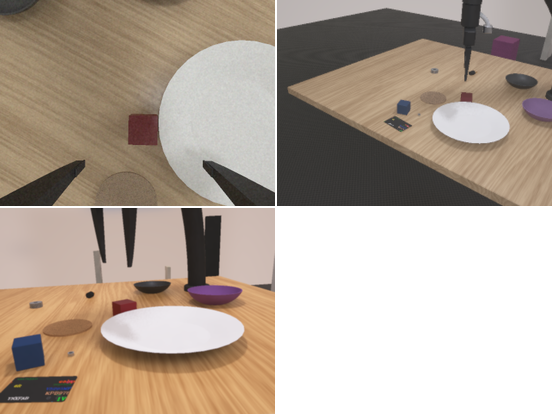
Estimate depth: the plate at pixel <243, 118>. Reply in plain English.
The plate at pixel <243, 118> sits about 26.1 centimetres away.
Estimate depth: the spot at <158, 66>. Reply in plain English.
The spot at <158, 66> sits about 27.8 centimetres away.
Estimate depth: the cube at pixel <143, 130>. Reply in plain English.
The cube at pixel <143, 130> sits about 23.7 centimetres away.
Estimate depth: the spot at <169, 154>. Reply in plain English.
The spot at <169, 154> sits about 25.2 centimetres away.
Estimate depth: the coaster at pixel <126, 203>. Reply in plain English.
The coaster at pixel <126, 203> sits about 27.6 centimetres away.
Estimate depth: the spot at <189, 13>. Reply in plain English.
The spot at <189, 13> sits about 27.4 centimetres away.
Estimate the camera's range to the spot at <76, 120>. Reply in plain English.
It's roughly 28.9 centimetres from the lens.
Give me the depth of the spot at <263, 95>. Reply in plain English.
Around 25.9 centimetres.
